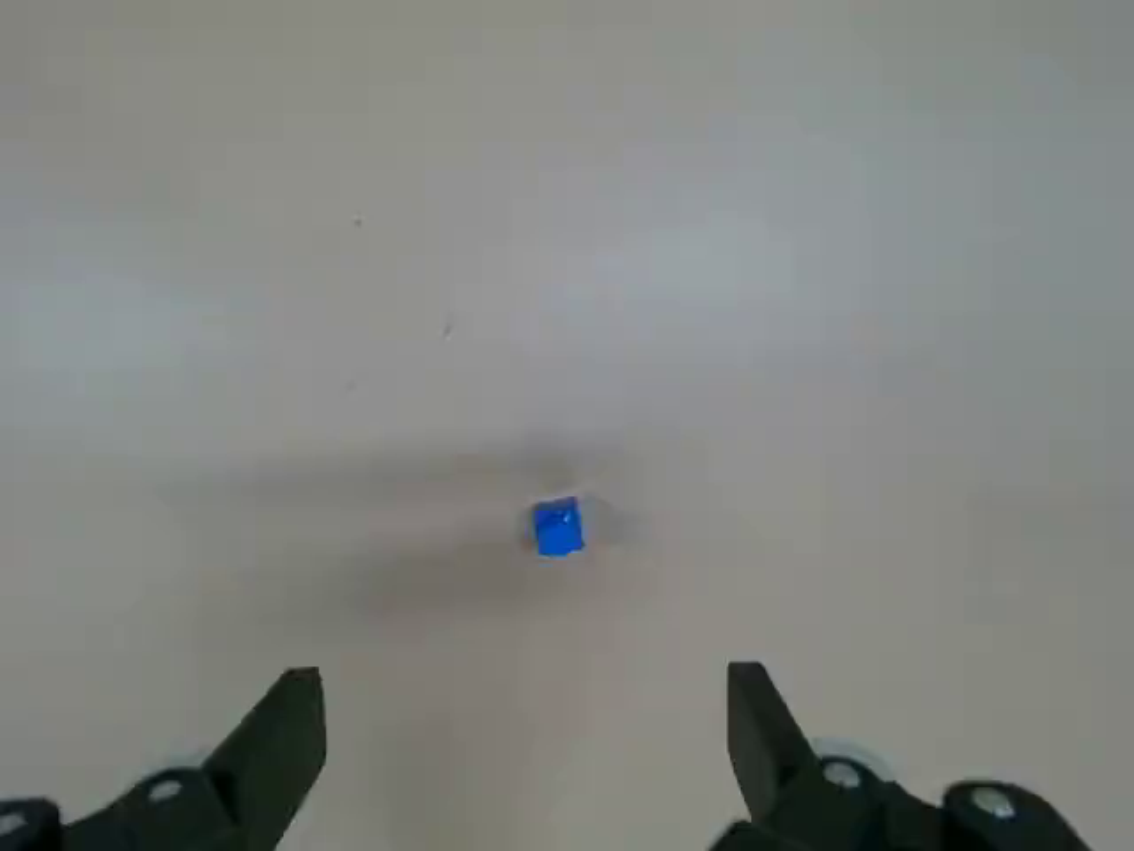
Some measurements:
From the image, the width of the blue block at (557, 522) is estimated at 3.4 centimetres.
